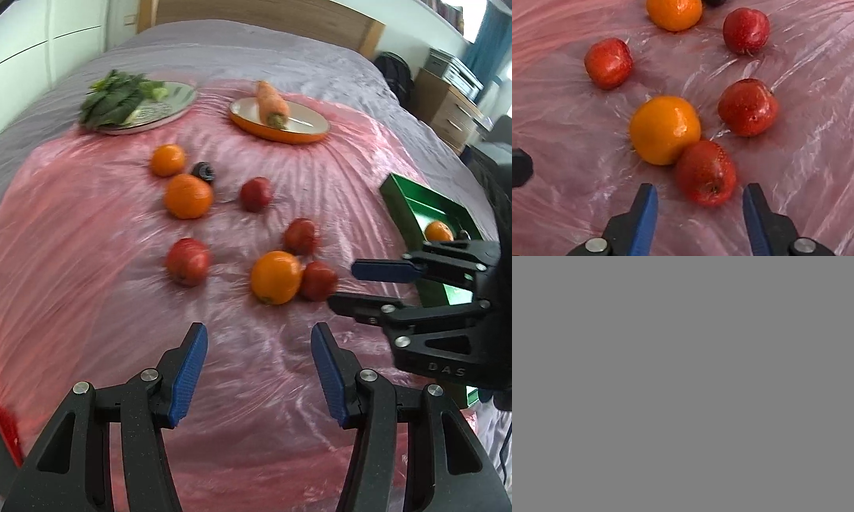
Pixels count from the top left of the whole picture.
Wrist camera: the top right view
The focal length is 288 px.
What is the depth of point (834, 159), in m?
0.144
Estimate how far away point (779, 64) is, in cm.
18.4
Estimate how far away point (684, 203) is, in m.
0.149
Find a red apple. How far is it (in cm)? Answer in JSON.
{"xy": [706, 174], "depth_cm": 13.9}
